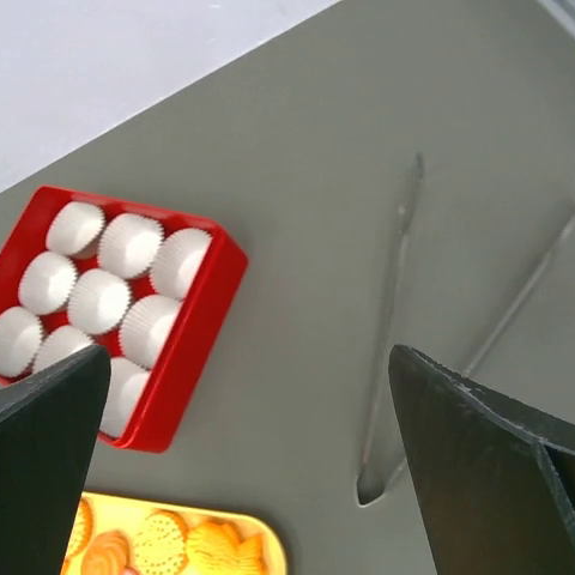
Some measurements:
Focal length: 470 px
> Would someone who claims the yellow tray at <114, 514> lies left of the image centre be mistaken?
no
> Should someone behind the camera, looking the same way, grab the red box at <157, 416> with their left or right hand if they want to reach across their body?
right
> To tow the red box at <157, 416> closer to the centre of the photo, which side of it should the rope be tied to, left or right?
right
